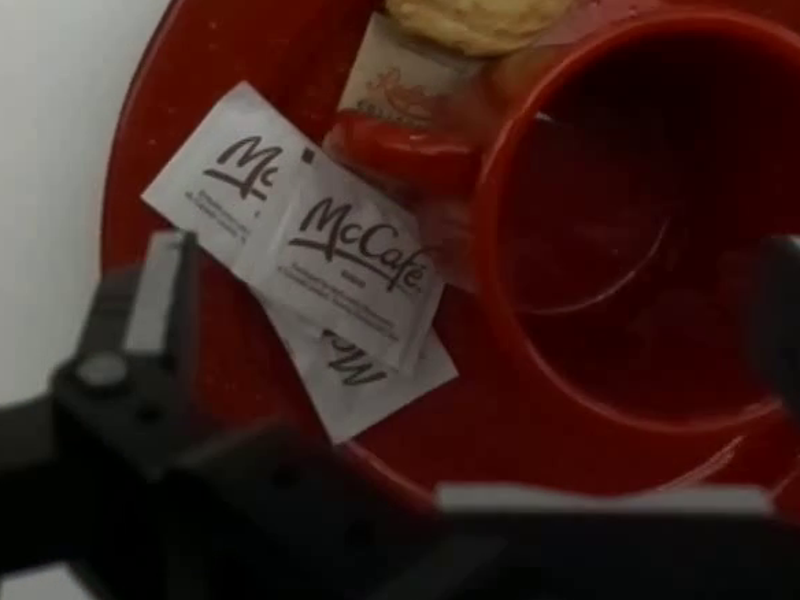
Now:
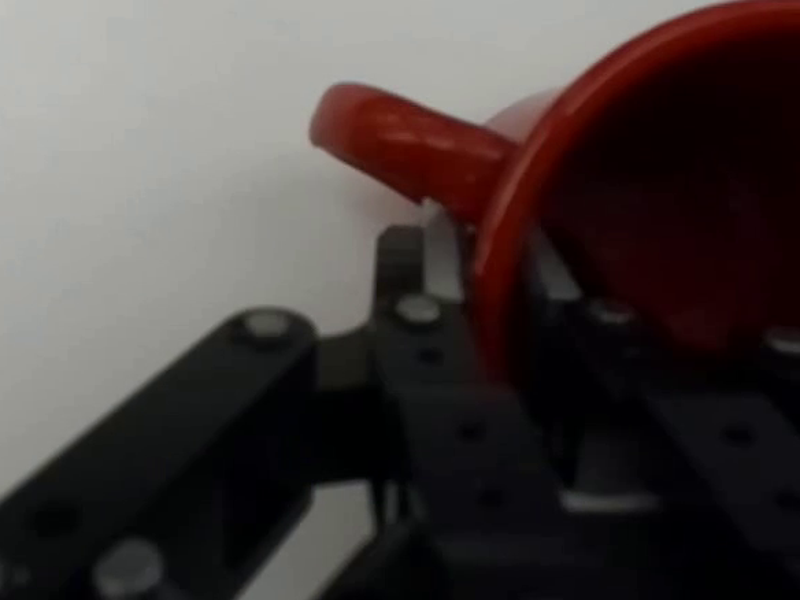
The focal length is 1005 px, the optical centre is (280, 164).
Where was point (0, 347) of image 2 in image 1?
out of view
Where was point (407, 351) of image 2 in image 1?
on the gripper
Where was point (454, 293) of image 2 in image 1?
on the gripper
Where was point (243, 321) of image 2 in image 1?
on the gripper
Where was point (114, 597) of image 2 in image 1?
on the gripper
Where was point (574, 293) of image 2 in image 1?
on the gripper
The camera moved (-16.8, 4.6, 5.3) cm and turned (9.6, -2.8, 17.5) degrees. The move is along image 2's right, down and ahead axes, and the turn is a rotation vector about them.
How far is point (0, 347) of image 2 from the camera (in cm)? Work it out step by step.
In image 1: out of view, so can't triangulate
Depth by eye ≈ 21.5 cm
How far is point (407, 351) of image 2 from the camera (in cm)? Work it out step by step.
In image 1: it moves with the camera, so can't triangulate
Depth by eye ≈ 12.1 cm
